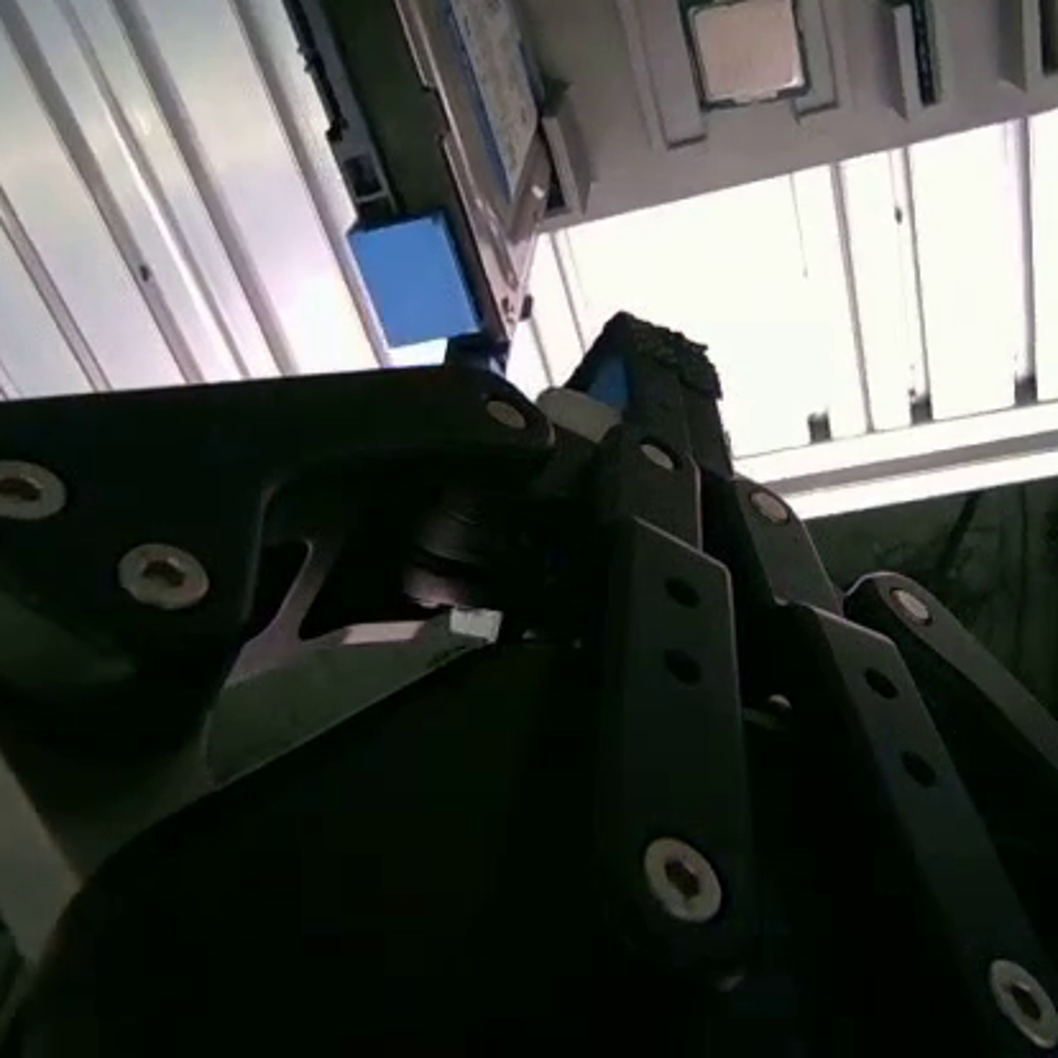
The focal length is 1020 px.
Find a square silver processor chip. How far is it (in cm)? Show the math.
Location: (744, 34)
Edge pixels: (697, 54), (798, 37)
Size in pixels = √((798 - 697)² + (54 - 37)²) = 102 px
Actual size ≈ 3.1 cm
Distance = focal length · actual size / size in pixels = 1020 · 3.1 / 102 = 31.0 cm
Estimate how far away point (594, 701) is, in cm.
7.8
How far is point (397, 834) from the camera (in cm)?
6.7
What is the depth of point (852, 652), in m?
0.10
